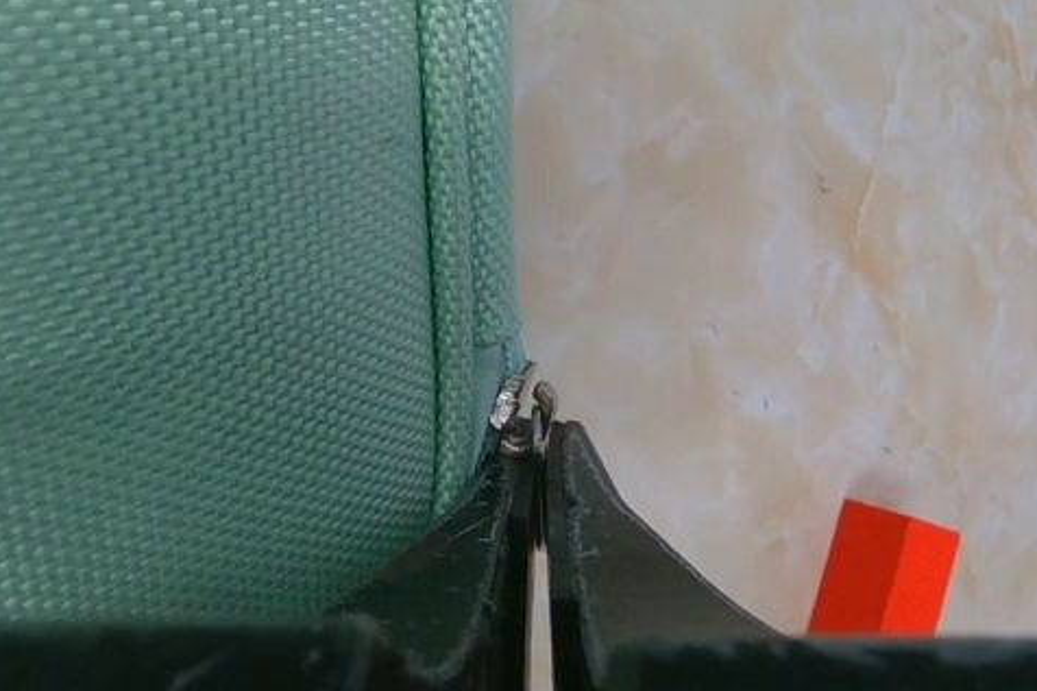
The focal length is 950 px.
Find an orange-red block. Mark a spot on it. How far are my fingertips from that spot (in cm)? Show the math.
Where the fingertips would meet: pixel (542, 444), depth ~ 14.9 cm
Orange-red block: pixel (883, 589), depth ~ 26.5 cm
Ahead = object depth - fingertip depth = 26.5 - 14.9 = 11.6 cm
Right of the fingertips ~ 9.3 cm
Down from the fingertips ~ 5.7 cm
Distance = sqrt(ahead**2 + right**2 + down**2) = sqrt(11.6**2 + 9.3**2 + 5.7**2) = 15.9 cm
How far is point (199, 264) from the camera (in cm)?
10.8
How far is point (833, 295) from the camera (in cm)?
27.8
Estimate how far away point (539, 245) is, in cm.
22.5
